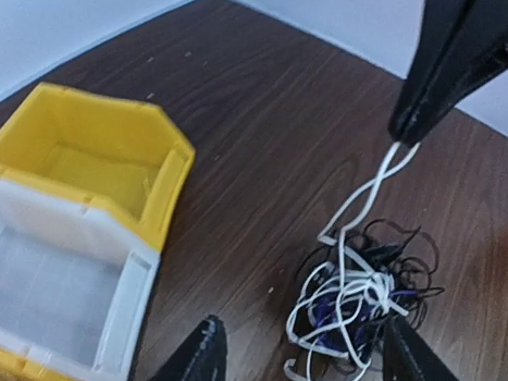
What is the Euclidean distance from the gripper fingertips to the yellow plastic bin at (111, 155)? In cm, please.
Close to 34.3 cm.
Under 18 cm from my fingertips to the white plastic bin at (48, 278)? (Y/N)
N
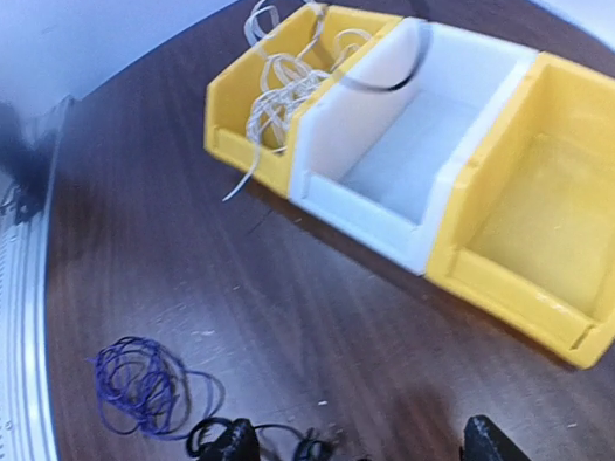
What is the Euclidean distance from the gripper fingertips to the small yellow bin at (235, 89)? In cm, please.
Close to 33.1 cm.
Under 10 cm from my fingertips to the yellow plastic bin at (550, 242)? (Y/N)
N
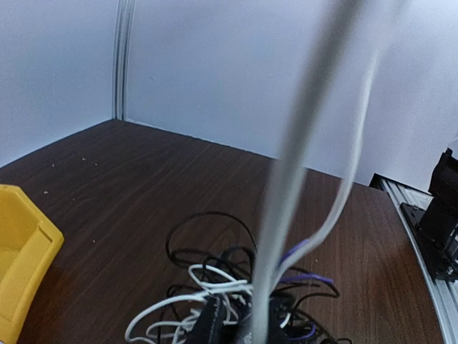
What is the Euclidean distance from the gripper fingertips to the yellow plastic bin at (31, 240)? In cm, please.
Close to 18.6 cm.
